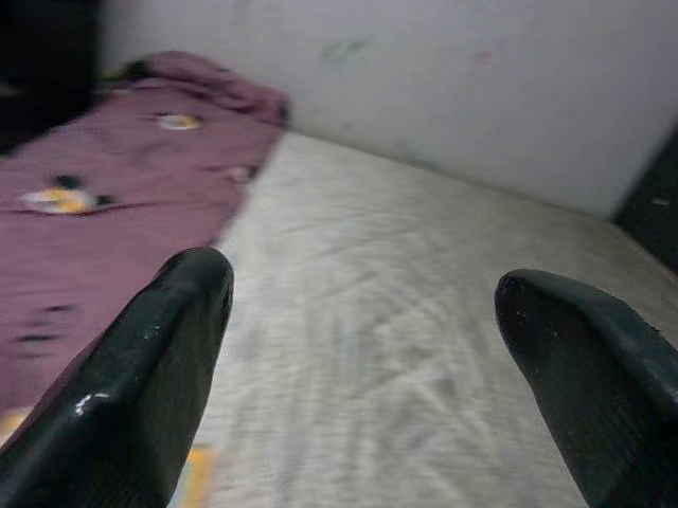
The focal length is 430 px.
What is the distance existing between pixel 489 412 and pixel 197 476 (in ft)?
1.296

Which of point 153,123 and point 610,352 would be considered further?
point 153,123

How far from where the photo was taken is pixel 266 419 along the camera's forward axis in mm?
495

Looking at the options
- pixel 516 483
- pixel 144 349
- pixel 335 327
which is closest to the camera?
pixel 144 349

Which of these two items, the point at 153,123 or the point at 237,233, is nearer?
the point at 237,233

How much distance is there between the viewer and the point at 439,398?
59.8 centimetres

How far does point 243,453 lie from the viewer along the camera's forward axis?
45.4 centimetres

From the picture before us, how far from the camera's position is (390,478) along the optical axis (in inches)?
18.77

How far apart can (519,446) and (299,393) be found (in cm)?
30.0

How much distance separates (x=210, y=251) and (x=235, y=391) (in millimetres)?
458

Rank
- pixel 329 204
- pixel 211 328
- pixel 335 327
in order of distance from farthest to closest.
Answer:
1. pixel 329 204
2. pixel 335 327
3. pixel 211 328

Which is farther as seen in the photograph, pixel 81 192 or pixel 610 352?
pixel 81 192

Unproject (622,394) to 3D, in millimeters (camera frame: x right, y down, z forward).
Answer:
(41, 21, 63)

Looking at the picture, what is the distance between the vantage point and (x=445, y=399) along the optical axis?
600 millimetres

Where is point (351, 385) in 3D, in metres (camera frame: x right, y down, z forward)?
(0.011, 0.176, 0.574)

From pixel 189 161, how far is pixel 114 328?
943 millimetres

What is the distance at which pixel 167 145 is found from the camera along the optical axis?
3.186 feet

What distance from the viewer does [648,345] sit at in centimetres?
6.4

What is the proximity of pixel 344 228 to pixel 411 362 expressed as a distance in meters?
0.377

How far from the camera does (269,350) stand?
0.583 meters

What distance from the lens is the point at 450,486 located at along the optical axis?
490 mm

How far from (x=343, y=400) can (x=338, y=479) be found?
0.105 meters

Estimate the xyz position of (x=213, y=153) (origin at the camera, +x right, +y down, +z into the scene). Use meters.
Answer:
(-0.298, -0.230, 0.994)
